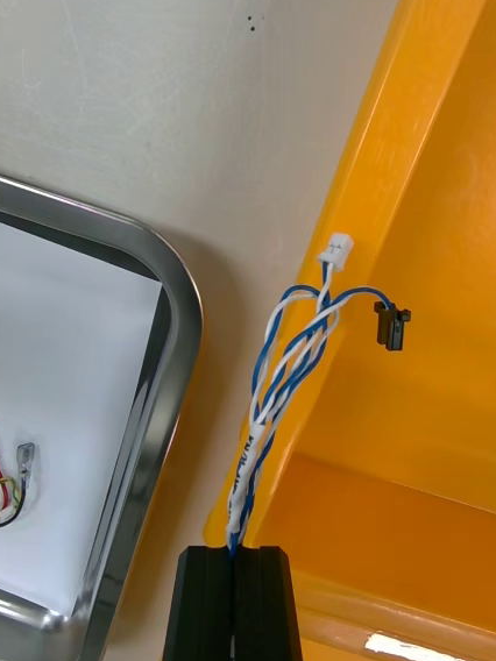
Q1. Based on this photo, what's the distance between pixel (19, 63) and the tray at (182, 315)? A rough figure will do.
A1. Around 11 cm.

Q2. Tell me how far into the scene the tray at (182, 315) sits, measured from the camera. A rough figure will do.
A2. Close to 16 cm.

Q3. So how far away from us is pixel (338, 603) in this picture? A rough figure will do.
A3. That's 16 cm.

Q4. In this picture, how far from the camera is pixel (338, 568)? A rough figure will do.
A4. 16 cm.

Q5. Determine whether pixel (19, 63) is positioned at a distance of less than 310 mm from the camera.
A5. Yep

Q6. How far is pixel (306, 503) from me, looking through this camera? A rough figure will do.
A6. It's 19 cm away.

